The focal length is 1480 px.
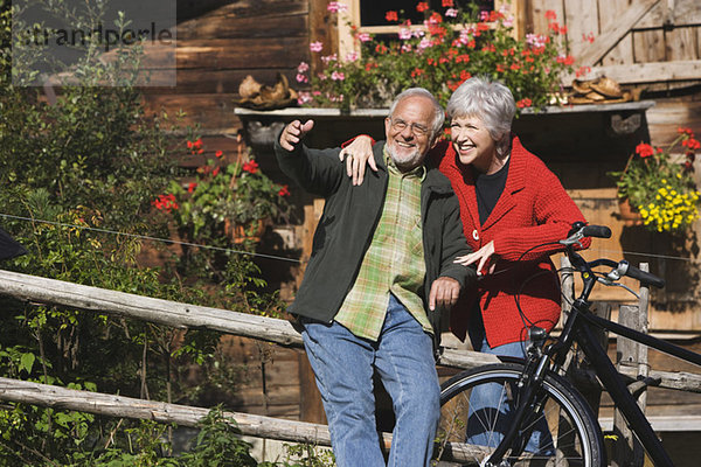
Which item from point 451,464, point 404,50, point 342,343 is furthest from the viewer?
point 404,50

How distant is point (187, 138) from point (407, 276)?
6851 millimetres

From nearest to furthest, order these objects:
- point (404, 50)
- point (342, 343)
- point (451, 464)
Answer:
1. point (342, 343)
2. point (451, 464)
3. point (404, 50)

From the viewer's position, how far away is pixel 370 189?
6.16 metres

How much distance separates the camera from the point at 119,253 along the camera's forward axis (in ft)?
28.2

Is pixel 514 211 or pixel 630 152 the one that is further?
pixel 630 152

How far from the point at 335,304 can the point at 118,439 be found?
8.57 feet

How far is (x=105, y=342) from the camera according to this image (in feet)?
26.0

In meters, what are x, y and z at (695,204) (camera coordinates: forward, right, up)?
(12.38, 2.90, 0.24)

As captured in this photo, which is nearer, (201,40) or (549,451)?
(549,451)

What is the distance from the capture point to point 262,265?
12.9 m

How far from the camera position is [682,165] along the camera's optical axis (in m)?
12.6

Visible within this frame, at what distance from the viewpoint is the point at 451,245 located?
6305mm

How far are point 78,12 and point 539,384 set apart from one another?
26.0ft

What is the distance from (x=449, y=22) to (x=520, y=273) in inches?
256

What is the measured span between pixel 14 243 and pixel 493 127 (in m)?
2.19

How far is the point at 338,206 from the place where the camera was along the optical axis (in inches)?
243

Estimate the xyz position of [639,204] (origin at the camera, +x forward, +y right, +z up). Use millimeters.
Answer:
(12102, 2370, 235)

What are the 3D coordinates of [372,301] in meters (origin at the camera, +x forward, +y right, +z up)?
(5.92, 0.09, -0.27)

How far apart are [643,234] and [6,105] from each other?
5.50 meters

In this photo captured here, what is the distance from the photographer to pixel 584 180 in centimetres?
1311

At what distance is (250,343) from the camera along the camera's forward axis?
42.0ft
